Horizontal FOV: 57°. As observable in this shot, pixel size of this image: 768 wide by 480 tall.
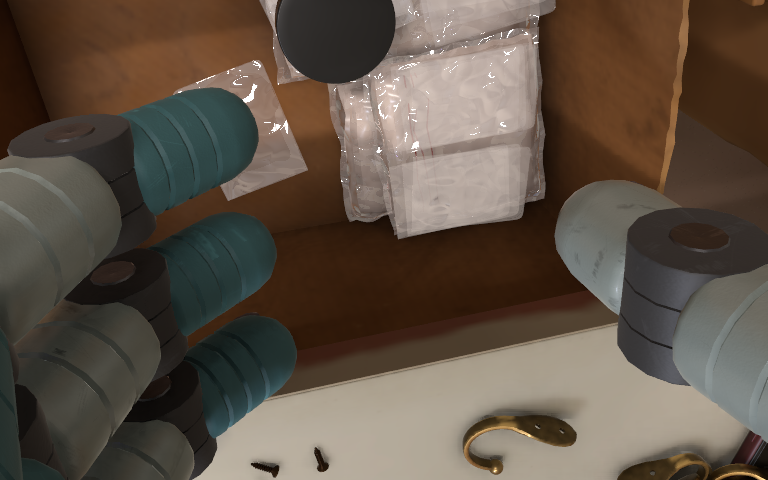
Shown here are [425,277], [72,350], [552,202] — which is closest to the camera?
[72,350]

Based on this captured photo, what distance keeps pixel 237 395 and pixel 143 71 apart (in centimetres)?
29.4

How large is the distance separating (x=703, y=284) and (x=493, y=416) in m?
0.182

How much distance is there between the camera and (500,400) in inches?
12.27

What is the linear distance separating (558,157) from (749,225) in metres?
0.326

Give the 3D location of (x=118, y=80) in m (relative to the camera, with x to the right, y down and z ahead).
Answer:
(-0.163, -0.098, 0.432)

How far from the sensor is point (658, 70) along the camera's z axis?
366 millimetres

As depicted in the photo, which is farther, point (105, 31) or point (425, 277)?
point (425, 277)

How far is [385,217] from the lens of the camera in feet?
1.699

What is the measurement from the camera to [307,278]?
1.544ft

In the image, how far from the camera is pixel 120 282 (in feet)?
0.557

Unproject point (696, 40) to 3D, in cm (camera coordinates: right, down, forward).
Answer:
(24.6, -15.7, 55.4)

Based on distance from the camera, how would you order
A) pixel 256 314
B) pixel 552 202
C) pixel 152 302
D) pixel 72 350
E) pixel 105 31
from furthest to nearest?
pixel 552 202, pixel 105 31, pixel 256 314, pixel 152 302, pixel 72 350

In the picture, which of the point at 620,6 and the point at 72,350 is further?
the point at 620,6

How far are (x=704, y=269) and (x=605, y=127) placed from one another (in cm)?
29.1

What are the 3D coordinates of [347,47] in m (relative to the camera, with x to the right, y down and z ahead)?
(-0.021, -0.108, 0.396)

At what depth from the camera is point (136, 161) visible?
15.8 centimetres

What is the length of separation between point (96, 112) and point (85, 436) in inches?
13.47

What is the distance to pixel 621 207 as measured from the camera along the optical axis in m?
0.179

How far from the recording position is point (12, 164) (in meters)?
0.141

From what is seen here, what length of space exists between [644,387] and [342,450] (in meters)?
0.142

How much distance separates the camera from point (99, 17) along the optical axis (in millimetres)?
411

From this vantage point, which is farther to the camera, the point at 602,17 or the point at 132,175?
the point at 602,17
